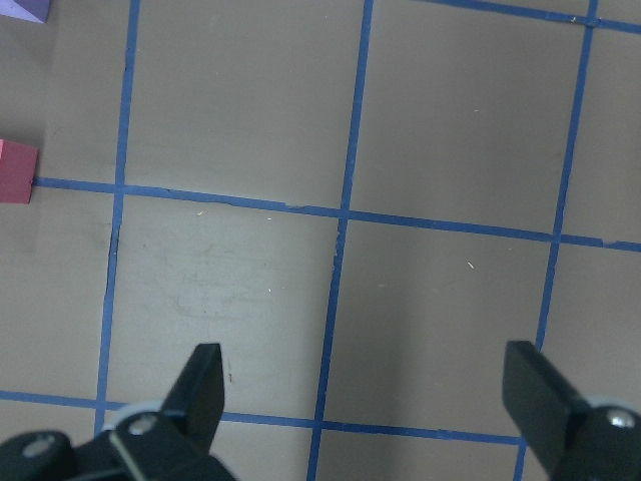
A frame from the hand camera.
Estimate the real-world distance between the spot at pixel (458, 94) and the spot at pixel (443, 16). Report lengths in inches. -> It comes to 3.3 inches.
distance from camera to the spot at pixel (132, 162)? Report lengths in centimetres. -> It's about 49.4 centimetres away.
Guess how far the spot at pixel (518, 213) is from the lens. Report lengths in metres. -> The spot at pixel (518, 213) sits about 0.518 metres away.
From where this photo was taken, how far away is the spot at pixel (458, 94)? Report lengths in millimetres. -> Close to 503 millimetres.
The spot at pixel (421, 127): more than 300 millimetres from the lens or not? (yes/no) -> Yes
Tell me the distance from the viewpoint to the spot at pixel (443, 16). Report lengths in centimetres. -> Roughly 49.5 centimetres from the viewpoint.
